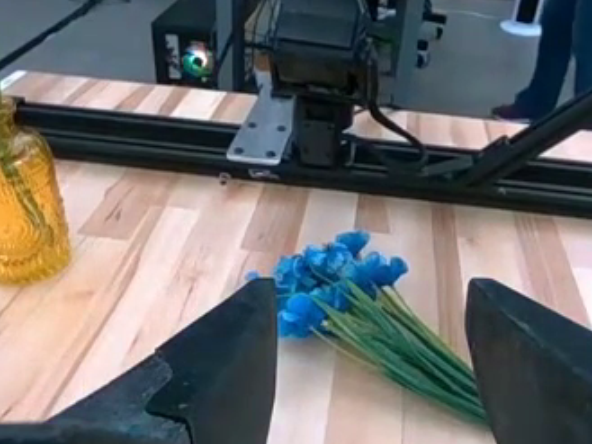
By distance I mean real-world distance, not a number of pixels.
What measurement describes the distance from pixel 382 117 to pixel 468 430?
0.29m

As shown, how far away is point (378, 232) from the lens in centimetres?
49.6

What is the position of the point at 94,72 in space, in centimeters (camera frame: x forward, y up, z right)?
(286.8, 73.3, -98.2)

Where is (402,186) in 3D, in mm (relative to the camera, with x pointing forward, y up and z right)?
(536, 34, 99)

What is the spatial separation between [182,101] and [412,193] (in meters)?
0.31

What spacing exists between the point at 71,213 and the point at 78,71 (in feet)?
8.65

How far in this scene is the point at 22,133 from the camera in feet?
1.31

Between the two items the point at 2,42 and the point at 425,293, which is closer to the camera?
the point at 425,293

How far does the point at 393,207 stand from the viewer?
52.8 centimetres

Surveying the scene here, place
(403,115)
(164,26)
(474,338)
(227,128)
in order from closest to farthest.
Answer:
1. (474,338)
2. (227,128)
3. (403,115)
4. (164,26)

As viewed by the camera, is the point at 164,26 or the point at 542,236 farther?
the point at 164,26

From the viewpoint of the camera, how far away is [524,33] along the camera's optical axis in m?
3.74

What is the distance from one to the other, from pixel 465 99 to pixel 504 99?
0.21 m

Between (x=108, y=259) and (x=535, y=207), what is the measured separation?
37.3 centimetres

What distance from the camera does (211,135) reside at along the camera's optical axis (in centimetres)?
59.0

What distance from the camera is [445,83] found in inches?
119.11

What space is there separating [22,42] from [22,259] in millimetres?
3179

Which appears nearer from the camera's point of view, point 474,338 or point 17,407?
point 474,338

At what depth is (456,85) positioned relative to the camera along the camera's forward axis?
3007mm

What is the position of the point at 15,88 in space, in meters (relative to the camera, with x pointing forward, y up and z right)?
(0.702, 0.159, -0.334)

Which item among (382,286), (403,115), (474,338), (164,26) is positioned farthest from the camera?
(164,26)

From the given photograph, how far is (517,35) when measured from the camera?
146.72 inches

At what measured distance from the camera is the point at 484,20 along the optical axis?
396.1 cm
